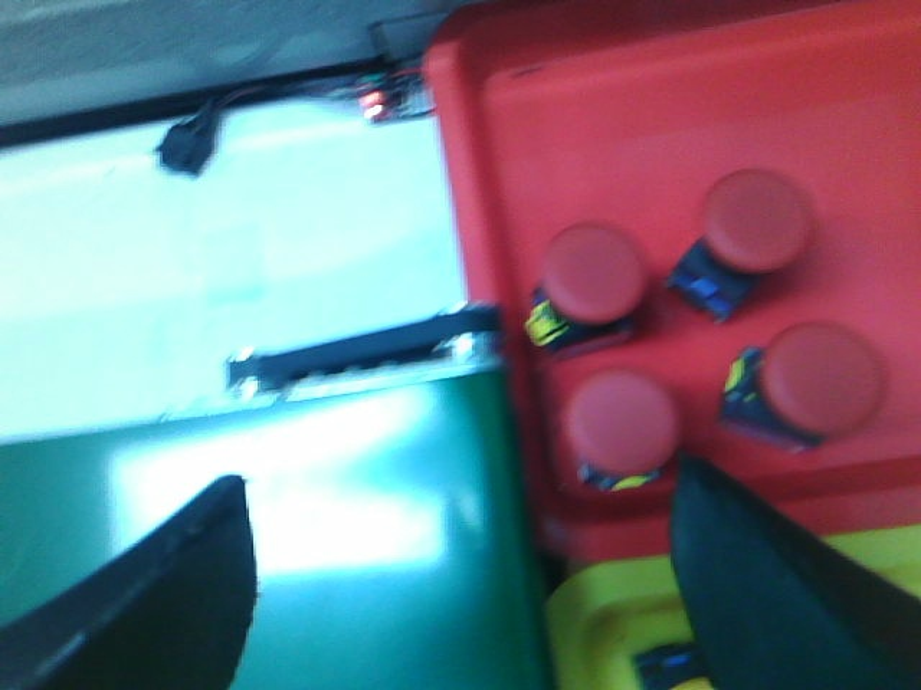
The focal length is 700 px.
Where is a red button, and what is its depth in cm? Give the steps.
Position in the image: (596, 276)
Edge pixels: (543, 274), (646, 274)
Size in the image = 646 − 543 = 103 px
Physical size ≈ 3.6 cm
Depth = focal length × physical size / size in the image = 700 × 3.6 / 103 = 24.5 cm
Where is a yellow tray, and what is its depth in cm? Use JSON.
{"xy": [619, 610], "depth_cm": 27.3}
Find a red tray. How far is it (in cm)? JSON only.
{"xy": [586, 108], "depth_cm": 35.2}
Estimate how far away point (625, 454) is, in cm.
23.3
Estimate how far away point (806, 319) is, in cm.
31.2
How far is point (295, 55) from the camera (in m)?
0.35
